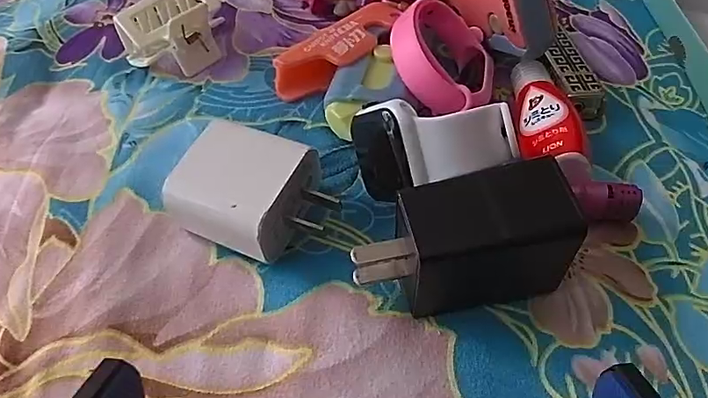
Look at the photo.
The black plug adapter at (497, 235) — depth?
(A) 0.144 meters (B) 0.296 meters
(A)
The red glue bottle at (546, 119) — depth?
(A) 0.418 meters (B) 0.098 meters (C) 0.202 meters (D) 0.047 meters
(C)
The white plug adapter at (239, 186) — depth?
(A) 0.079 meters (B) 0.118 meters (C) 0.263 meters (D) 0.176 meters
(D)
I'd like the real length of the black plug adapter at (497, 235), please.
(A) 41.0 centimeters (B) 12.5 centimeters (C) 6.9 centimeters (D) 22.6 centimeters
(C)
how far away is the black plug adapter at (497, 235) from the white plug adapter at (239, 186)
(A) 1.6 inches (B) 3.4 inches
(B)
